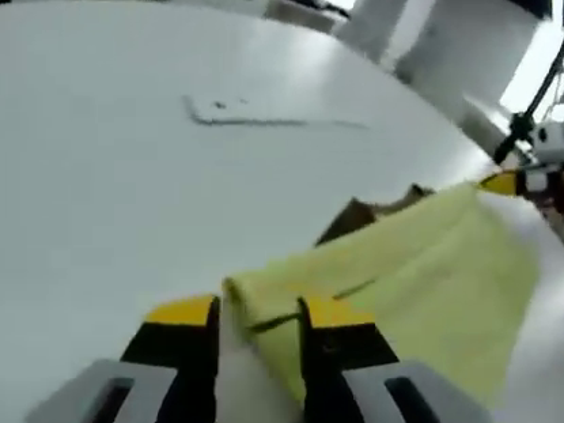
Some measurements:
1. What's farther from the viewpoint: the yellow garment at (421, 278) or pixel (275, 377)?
yellow garment at (421, 278)
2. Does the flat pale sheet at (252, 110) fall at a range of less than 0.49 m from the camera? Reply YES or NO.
YES.
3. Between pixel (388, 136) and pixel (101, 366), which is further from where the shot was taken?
pixel (388, 136)
